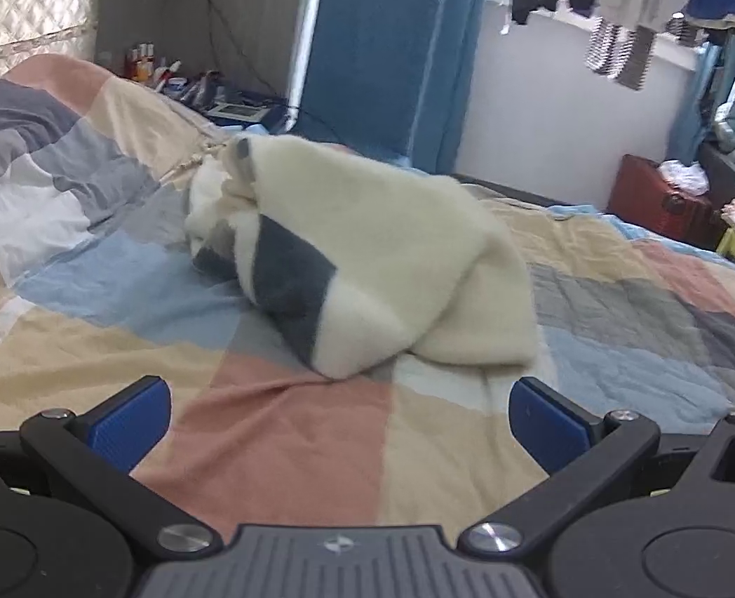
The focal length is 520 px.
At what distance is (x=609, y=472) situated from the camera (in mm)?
78

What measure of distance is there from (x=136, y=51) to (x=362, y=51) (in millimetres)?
633

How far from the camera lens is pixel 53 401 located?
0.369 metres

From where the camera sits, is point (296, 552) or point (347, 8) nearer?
point (296, 552)

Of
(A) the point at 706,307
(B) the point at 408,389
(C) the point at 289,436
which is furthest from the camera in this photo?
(A) the point at 706,307

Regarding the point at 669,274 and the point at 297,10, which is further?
the point at 297,10

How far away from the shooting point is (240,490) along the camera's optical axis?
0.361 meters

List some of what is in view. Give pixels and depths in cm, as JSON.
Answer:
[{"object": "bed", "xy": [313, 450], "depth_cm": 40.9}, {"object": "cream fleece garment", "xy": [378, 247], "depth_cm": 54.9}]

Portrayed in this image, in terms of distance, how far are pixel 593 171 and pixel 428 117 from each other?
34.07 inches

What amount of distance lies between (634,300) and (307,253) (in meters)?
0.477

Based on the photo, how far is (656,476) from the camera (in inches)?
3.43

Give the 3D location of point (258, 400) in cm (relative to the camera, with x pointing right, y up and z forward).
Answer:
(-9.1, -8.6, 43.8)

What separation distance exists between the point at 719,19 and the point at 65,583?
1.727 meters

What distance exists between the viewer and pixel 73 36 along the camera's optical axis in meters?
0.929

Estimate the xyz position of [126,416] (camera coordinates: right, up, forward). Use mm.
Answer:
(-56, -28, 114)

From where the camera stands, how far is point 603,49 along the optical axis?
1769mm

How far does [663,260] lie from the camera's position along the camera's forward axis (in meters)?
0.802

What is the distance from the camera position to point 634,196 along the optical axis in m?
2.099
